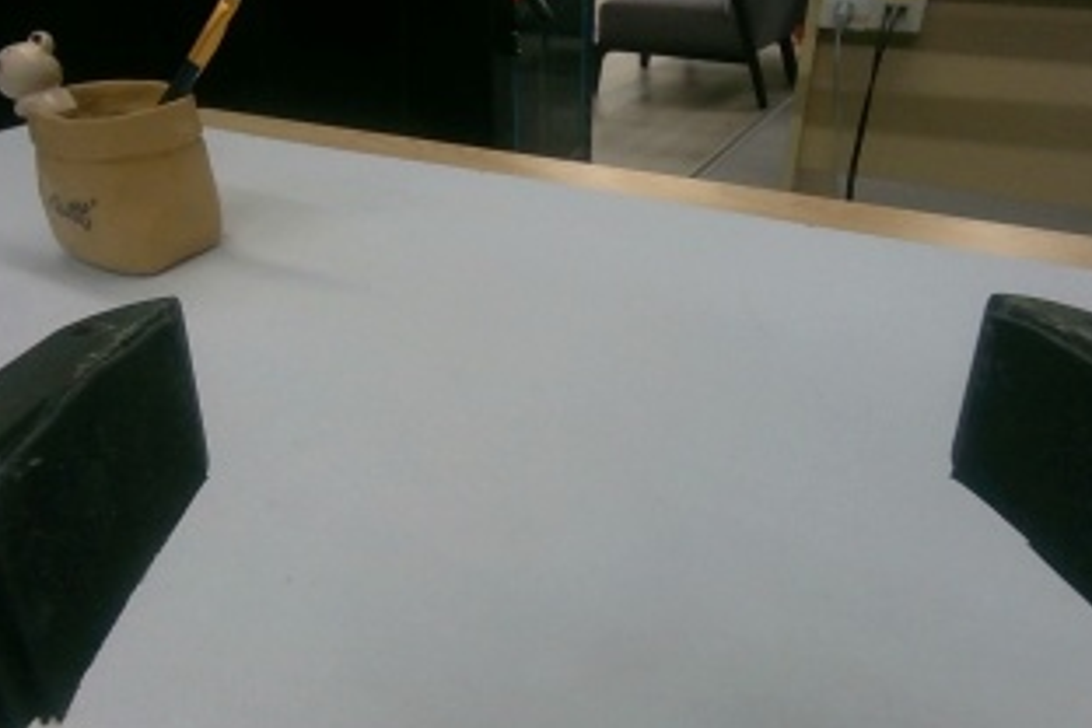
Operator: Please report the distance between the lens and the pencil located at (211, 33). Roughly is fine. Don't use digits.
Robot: Thirty-five centimetres
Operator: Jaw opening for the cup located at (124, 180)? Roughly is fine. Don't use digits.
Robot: Eight centimetres
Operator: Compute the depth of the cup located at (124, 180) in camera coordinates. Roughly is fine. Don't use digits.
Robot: Thirty-four centimetres
